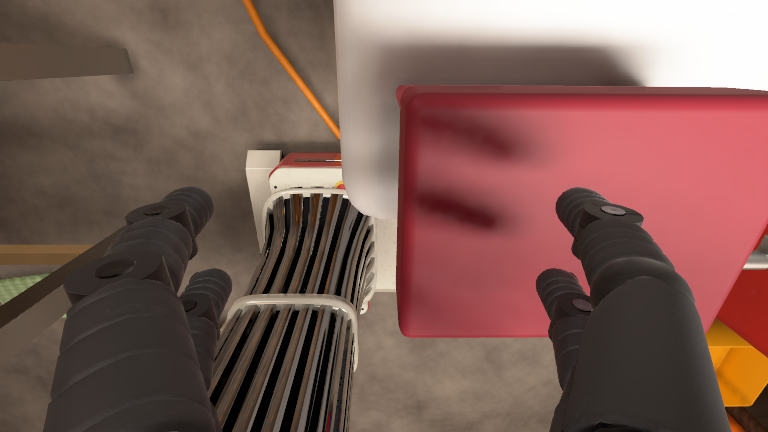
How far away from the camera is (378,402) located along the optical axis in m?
1.69

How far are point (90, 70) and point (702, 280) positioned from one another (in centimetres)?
124.7

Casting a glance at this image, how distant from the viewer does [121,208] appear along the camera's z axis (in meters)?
1.22

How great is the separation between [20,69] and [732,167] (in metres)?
1.12

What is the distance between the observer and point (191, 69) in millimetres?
1025

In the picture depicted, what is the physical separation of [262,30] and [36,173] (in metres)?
0.98

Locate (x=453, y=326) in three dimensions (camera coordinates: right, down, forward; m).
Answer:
(0.043, 0.068, 0.205)

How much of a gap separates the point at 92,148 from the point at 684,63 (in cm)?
150.4

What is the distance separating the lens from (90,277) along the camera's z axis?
6.9 centimetres

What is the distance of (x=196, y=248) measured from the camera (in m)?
0.11

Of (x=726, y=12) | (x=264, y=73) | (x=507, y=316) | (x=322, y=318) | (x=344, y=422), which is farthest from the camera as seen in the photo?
(x=264, y=73)

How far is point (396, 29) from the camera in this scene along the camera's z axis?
0.792 ft

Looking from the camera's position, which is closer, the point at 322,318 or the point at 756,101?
the point at 756,101

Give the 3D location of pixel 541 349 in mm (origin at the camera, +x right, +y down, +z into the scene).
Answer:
(734, 622, 1545)

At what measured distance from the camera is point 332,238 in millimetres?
871

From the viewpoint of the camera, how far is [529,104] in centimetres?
15.1

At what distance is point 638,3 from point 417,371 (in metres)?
1.63

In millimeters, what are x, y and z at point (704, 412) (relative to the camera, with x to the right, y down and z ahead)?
(41, 25, 43)

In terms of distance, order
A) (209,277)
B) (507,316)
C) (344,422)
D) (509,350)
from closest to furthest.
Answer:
(209,277), (507,316), (344,422), (509,350)

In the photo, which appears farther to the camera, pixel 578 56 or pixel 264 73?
pixel 264 73

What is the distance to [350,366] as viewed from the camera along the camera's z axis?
605mm

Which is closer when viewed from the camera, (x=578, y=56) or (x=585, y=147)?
(x=585, y=147)

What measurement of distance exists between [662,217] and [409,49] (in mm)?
193
